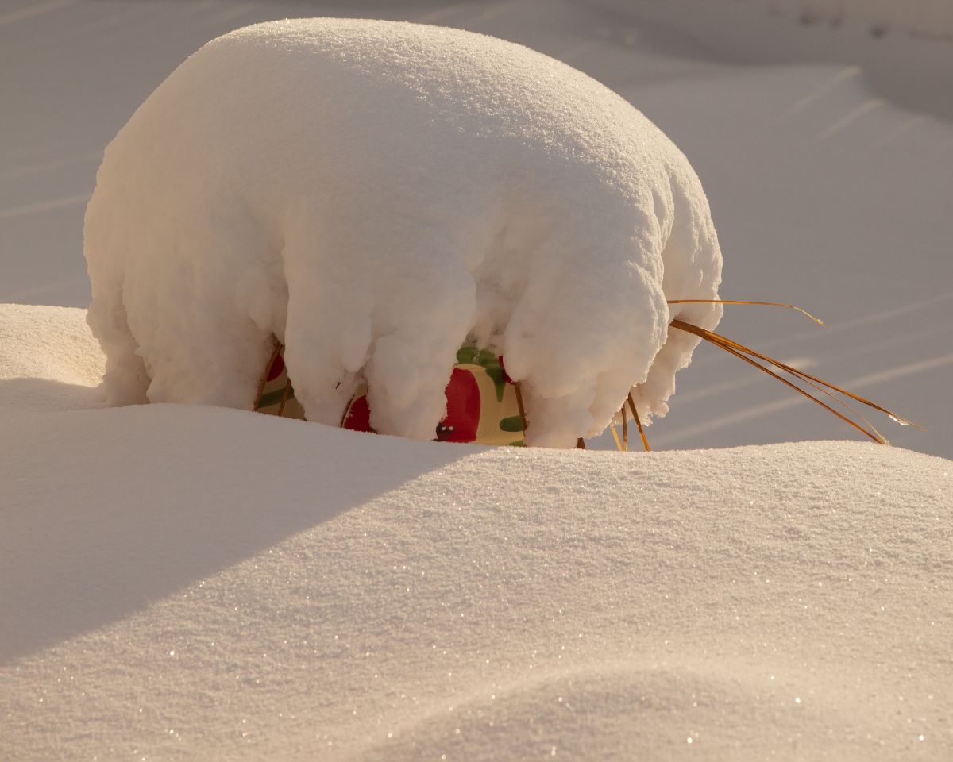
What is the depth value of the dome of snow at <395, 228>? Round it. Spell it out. one hundred thirty-two centimetres
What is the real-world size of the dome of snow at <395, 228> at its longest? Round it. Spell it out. forty-eight centimetres
